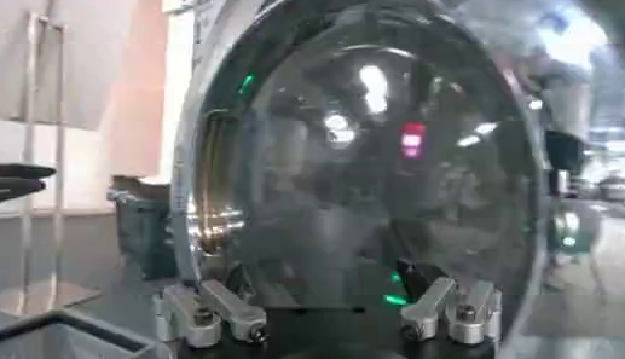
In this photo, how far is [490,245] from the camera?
0.356m

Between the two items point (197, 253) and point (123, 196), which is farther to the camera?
point (123, 196)

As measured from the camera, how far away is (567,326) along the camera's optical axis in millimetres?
299

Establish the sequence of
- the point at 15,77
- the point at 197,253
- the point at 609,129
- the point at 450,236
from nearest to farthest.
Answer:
the point at 609,129
the point at 450,236
the point at 197,253
the point at 15,77

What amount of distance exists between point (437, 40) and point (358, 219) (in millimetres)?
205

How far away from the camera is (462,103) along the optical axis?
1.209 feet

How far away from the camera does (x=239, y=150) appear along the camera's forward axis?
1.837ft

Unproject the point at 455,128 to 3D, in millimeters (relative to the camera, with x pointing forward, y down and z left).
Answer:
(376, -47, -133)

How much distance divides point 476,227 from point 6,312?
1.559 m

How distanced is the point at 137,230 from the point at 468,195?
5.155 ft

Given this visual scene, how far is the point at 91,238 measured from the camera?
2428 millimetres

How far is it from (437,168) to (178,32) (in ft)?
7.052

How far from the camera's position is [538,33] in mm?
299

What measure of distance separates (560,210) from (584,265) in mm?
42

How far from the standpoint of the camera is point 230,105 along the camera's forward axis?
21.34 inches

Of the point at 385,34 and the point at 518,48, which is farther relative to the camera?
the point at 385,34

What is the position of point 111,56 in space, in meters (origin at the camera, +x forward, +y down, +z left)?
(1.633, -0.512, 0.834)

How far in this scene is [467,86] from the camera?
1.184 ft

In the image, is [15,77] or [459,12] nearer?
[459,12]

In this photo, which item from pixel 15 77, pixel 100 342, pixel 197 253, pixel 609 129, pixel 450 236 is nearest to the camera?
pixel 609 129

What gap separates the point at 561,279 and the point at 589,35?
0.177 meters

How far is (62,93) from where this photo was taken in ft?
4.825

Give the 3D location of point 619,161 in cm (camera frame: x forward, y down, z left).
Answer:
(27.7, -1.3, -21.2)
